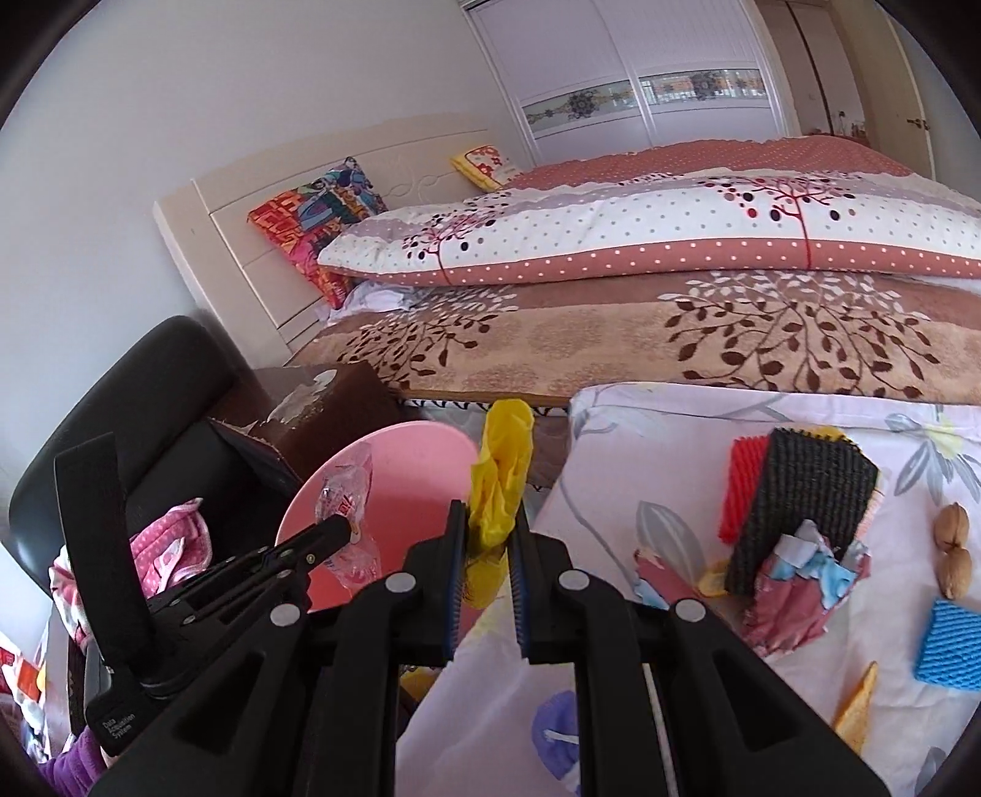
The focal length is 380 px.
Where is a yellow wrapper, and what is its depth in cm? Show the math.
Position in the image: (498, 474)
Endpoints: (470, 498), (517, 508)
Span in pixels = sqrt((517 - 470)^2 + (508 - 498)^2) = 48 px
Actual span ≈ 1.3 cm
Distance = focal length * actual span / span in pixels = 380 * 1.3 / 48 = 10.3 cm
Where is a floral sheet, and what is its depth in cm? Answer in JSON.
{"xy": [614, 499], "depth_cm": 27.0}
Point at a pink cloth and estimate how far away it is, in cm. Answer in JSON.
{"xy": [175, 552], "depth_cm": 44.4}
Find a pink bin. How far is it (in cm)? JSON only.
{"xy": [420, 460], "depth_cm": 40.8}
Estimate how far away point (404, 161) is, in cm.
119.5
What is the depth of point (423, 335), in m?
0.626
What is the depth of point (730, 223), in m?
0.381
